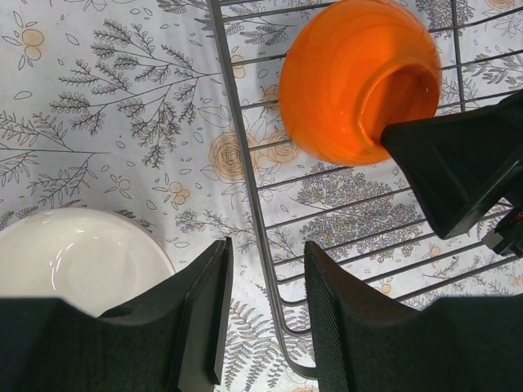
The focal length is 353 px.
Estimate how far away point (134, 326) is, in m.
0.045
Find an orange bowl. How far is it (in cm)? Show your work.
Position in the image: (349, 81)
Opposite edges: (294, 142), (419, 21)
Size in the image = √((419 − 294)² + (142 − 21)²) = 174 px
Real size ≈ 10.7 cm
Distance = focal length × real size ÷ size in the image = 353 × 10.7 ÷ 174 = 21.7 cm
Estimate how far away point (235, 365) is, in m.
0.301
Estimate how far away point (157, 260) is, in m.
0.223
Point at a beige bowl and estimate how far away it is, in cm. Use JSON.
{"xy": [66, 257], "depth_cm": 25.6}
